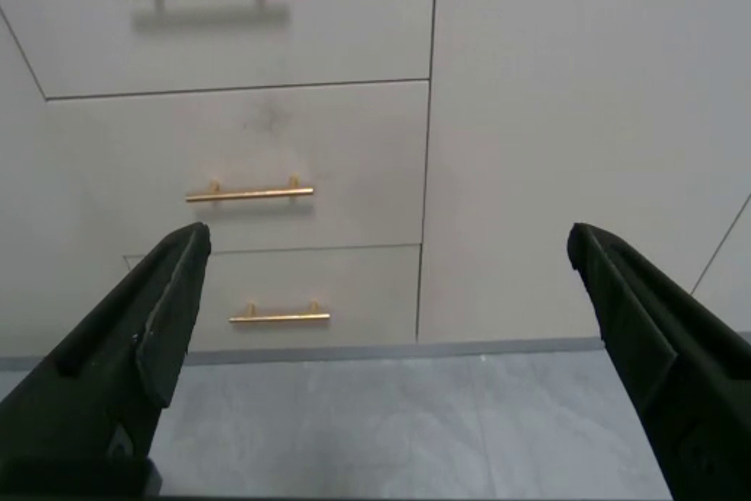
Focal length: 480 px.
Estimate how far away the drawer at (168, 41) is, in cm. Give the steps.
Physical size: about 38.2 cm
Edges: (19, 41), (430, 41)
Size in pixels = 430 - 19 = 411 px
Distance = focal length * physical size / size in pixels = 480 * 38.2 / 411 = 44.6 cm
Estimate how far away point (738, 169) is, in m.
0.544
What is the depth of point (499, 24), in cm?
43.0
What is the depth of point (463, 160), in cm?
52.3
